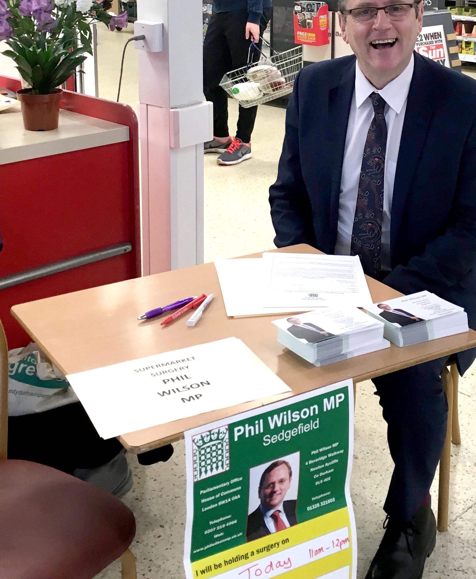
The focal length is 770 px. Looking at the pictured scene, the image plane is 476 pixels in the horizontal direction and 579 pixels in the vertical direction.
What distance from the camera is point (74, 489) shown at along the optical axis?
149 centimetres

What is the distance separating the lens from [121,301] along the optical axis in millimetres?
1564

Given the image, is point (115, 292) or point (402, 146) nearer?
point (115, 292)

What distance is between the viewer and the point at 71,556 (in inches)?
52.6

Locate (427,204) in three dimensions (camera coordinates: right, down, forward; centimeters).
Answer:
(48, -22, 196)

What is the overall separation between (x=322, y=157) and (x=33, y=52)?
36.4 inches

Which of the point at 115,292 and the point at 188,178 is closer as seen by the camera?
the point at 115,292

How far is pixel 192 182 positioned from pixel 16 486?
1516 millimetres

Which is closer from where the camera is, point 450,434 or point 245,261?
point 245,261

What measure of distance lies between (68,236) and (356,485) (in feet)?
3.84

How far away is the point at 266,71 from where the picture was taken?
477 cm

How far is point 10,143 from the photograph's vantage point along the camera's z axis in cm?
221

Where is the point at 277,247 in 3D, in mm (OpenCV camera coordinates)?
(108, -114, 2116)

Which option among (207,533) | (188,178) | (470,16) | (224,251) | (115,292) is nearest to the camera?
(207,533)

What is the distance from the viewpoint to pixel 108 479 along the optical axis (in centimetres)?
214

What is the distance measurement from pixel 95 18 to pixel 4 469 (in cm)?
142

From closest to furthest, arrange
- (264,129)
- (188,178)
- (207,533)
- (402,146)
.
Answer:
1. (207,533)
2. (402,146)
3. (188,178)
4. (264,129)

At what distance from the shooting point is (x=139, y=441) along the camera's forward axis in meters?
1.11

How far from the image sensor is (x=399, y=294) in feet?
5.28

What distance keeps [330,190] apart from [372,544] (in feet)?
3.16

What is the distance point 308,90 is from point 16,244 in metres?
0.96

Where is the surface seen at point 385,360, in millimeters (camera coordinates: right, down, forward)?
(258, 125, 1340)

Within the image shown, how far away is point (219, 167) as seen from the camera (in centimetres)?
546
